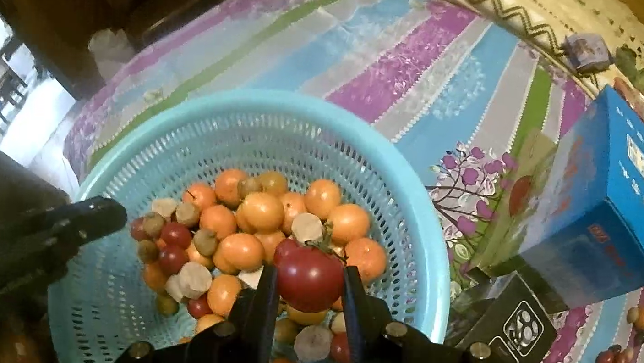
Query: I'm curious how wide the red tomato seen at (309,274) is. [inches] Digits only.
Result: 1.0
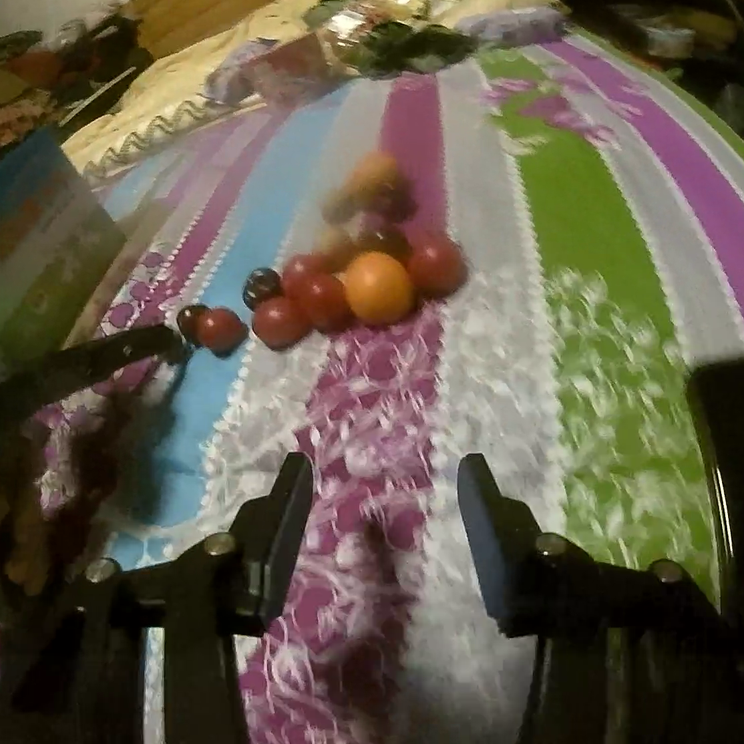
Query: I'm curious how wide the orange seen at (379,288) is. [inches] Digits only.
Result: 1.3
